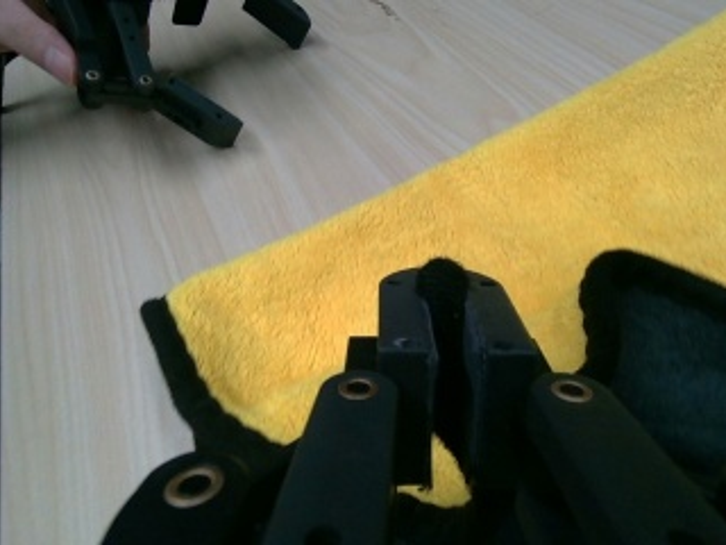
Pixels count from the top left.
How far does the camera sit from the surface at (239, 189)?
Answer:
25.2 cm
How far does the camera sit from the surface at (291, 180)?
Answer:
24.7 cm
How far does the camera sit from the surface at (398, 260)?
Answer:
19.6 cm
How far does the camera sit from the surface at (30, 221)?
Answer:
27.8 cm
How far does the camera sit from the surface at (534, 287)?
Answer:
17.5 cm
